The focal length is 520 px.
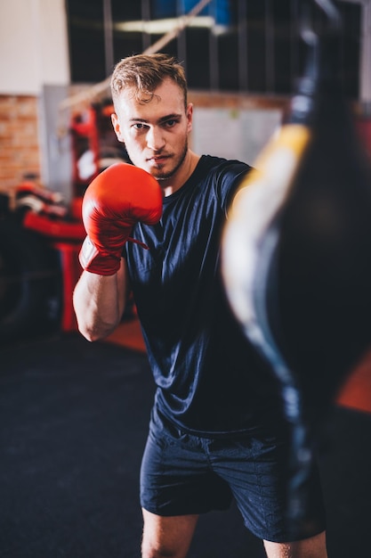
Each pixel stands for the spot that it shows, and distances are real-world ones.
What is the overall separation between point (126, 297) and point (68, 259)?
2550 mm

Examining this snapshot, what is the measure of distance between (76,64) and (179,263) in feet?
13.9

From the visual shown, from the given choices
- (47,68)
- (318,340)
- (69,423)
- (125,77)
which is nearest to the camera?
(318,340)

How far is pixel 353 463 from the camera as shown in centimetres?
208

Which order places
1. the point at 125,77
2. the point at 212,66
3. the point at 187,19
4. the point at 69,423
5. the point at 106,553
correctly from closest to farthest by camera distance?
the point at 125,77 < the point at 106,553 < the point at 69,423 < the point at 187,19 < the point at 212,66

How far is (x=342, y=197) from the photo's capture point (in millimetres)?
492

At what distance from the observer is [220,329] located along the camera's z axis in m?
1.06

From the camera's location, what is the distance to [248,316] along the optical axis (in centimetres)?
56

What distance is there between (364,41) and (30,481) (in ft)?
21.8

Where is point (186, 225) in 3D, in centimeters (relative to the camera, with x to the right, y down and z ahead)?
(0, -11, 107)

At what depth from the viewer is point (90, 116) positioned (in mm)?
3885

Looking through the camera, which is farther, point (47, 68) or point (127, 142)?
point (47, 68)

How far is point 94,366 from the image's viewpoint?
3221 millimetres

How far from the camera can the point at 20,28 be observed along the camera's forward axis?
4363 mm

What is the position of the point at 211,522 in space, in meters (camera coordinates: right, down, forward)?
(0.09, 0.83, 1.78)

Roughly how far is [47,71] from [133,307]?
2.21 m

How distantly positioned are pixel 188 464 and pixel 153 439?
109 millimetres

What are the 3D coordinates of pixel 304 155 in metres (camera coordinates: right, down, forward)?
(0.11, -0.12, 0.50)

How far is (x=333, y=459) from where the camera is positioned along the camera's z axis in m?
2.12

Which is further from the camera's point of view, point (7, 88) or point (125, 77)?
point (7, 88)

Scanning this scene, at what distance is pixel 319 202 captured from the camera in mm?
490

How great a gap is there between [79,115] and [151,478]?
365 centimetres
